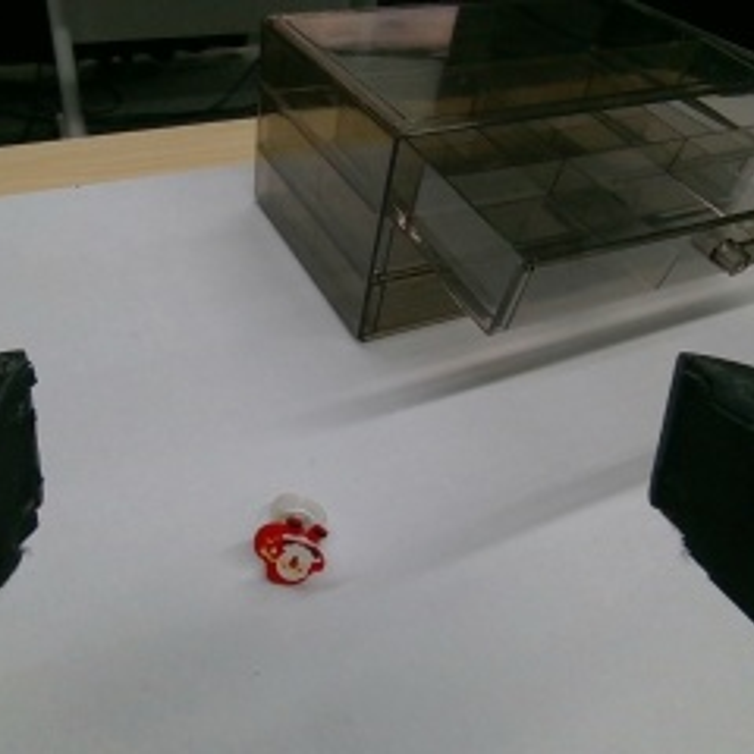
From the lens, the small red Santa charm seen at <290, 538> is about 22.5 centimetres away.
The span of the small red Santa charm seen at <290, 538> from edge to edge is 2.2 centimetres.
